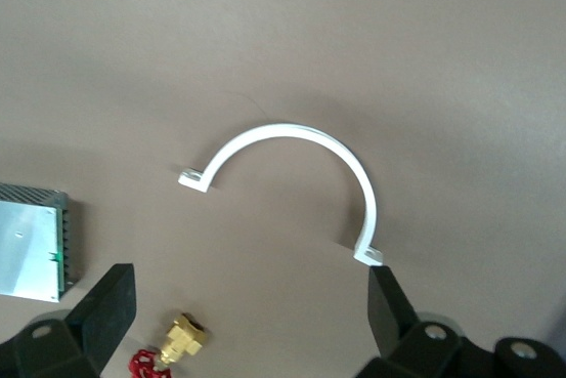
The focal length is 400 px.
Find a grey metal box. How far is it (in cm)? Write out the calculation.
Location: (5, 229)
Endpoints: (7, 184), (7, 294)
Span in the image = 294 - 184 = 110 px
Physical span ≈ 10.5 cm
Distance = focal length · physical span / span in the image = 400 · 10.5 / 110 = 38.2 cm
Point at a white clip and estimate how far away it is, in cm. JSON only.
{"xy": [194, 178], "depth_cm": 36.0}
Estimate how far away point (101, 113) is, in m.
0.375
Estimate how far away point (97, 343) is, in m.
0.122
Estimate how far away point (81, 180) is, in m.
0.391
